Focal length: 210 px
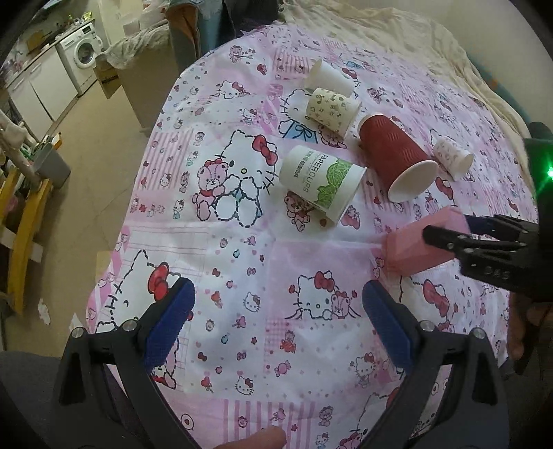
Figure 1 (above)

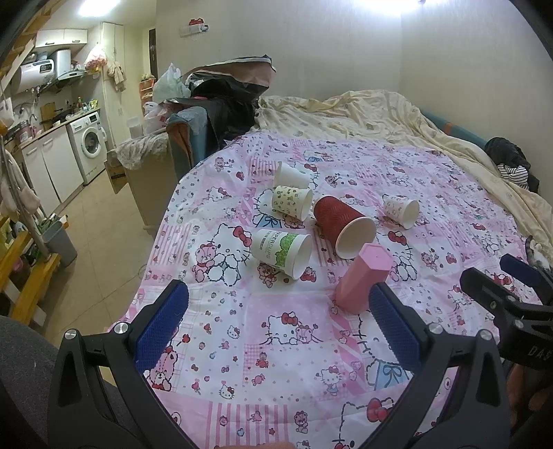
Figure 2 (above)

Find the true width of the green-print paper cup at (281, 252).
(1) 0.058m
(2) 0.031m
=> 1
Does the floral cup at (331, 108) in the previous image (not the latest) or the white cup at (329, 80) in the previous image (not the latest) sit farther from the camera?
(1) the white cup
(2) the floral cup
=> 1
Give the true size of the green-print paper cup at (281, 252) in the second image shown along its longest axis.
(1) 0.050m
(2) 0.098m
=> 2
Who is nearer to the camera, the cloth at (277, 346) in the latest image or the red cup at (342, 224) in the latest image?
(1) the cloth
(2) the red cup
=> 1
